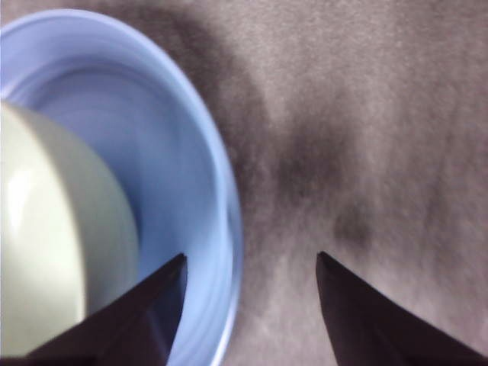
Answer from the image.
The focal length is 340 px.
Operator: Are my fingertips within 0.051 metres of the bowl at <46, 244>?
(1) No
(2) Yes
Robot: (1) No
